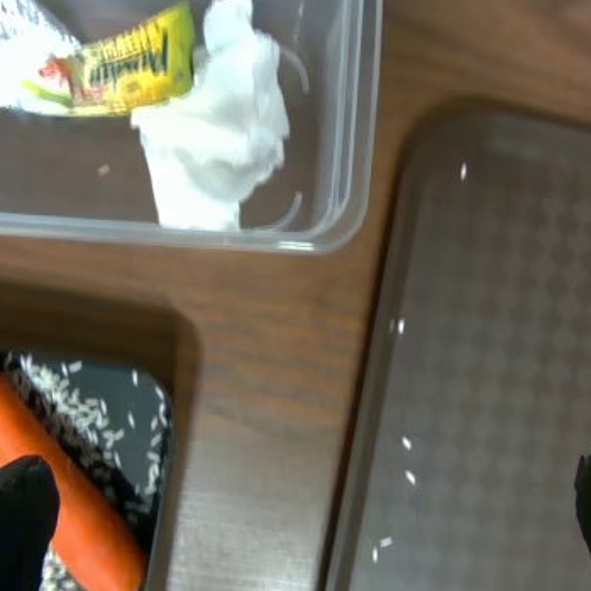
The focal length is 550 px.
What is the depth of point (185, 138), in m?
0.260
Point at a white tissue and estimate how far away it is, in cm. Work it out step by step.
Location: (214, 134)
Edges: (157, 209), (276, 44)
Size in the image = √((276 - 157)² + (209 - 44)²) = 203 px
True size ≈ 9.8 cm
Depth = focal length × true size / size in the image = 550 × 9.8 / 203 = 26.6 cm
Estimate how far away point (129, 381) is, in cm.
27.4
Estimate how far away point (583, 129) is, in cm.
30.1
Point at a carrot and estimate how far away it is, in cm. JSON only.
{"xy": [97, 547], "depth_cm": 24.7}
